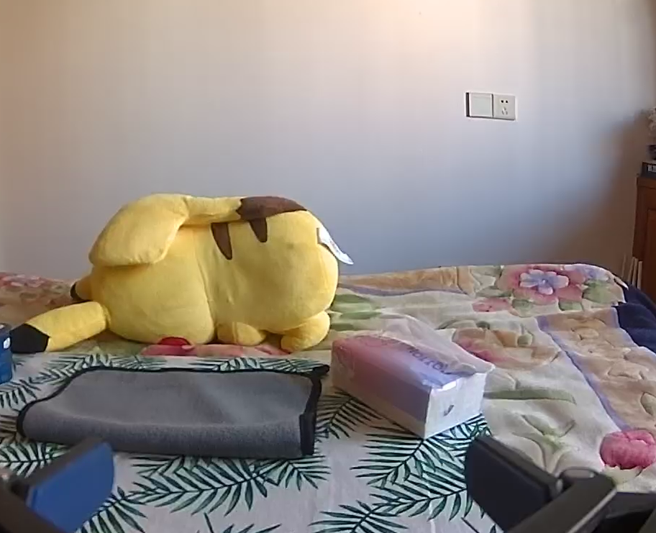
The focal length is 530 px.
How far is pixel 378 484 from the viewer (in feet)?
1.323

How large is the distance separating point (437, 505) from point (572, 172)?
1.572m

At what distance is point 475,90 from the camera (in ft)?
5.334

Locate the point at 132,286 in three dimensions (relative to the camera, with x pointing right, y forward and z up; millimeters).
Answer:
(-273, 713, -25)

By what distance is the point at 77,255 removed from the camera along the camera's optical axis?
5.887ft

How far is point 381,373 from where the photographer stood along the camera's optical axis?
0.512 metres

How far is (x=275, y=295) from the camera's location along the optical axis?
737 mm

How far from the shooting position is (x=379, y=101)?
1650mm

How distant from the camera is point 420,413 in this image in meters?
0.470

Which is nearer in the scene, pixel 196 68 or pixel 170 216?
pixel 170 216

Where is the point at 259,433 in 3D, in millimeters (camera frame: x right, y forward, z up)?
(-58, 435, -141)

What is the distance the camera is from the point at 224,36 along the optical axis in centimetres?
161.3

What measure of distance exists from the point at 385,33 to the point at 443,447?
4.808 feet

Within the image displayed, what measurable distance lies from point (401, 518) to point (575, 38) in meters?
1.737

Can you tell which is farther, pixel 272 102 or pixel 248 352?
pixel 272 102

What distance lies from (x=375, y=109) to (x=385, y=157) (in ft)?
0.515

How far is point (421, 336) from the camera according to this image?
0.536m

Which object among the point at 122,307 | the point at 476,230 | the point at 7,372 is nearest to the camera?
the point at 7,372

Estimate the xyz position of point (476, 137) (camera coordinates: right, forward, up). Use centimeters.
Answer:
(48.4, 165.9, 42.6)

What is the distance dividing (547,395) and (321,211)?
122.8 cm

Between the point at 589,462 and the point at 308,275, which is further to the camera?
the point at 308,275

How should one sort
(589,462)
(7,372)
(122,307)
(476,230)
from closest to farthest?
1. (589,462)
2. (7,372)
3. (122,307)
4. (476,230)

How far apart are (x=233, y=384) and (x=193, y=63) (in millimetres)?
1384
